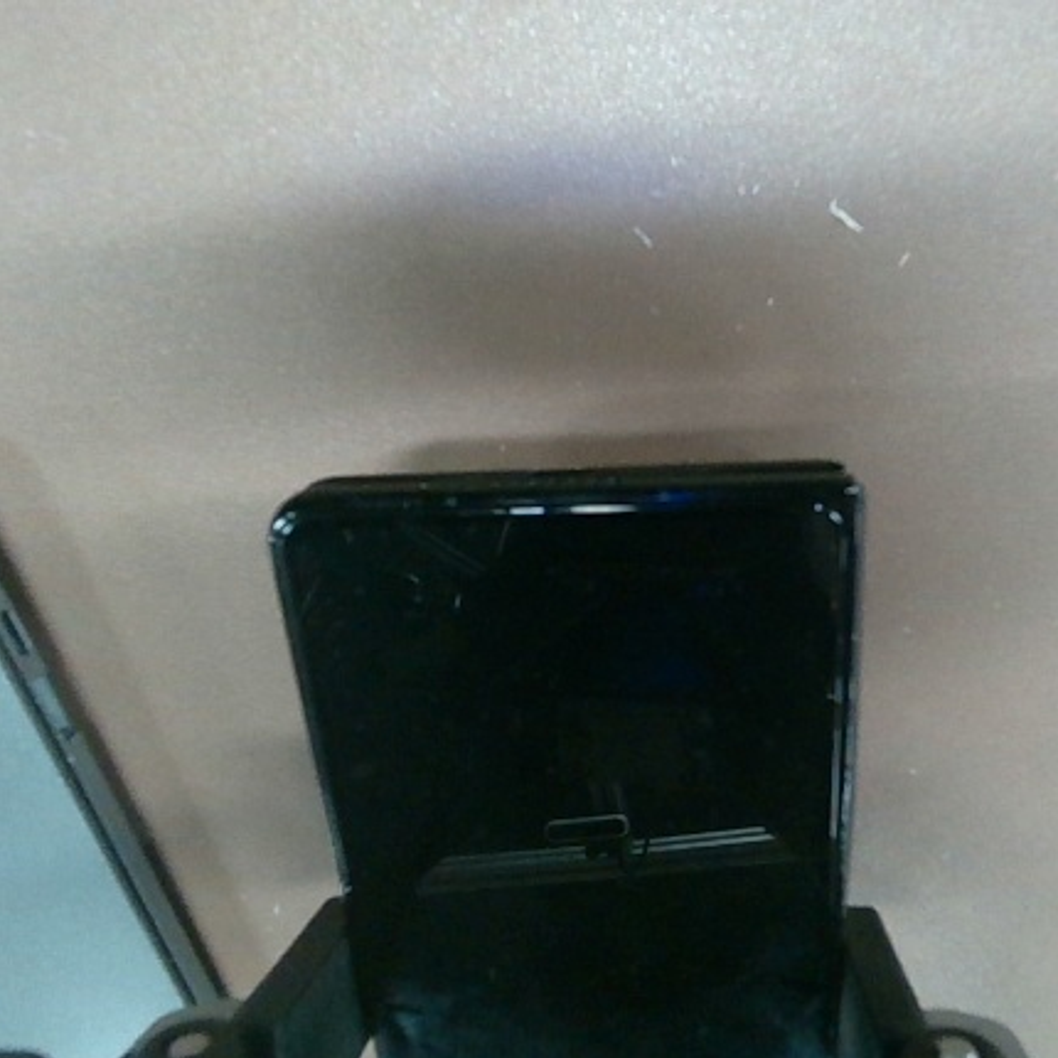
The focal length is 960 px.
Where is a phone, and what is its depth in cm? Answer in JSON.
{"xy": [576, 677], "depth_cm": 12.1}
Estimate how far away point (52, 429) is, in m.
0.15
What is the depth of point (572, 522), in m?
0.11
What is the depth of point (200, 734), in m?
0.17
